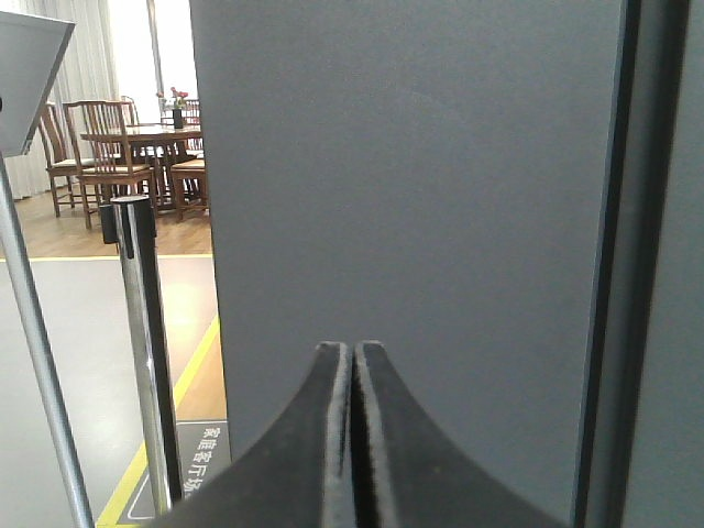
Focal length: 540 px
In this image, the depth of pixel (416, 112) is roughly 47.2 centimeters.
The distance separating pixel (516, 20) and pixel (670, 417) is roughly 38.3 centimeters.
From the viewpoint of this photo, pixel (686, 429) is 49.9 centimeters away.
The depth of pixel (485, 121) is 47.2 centimeters.
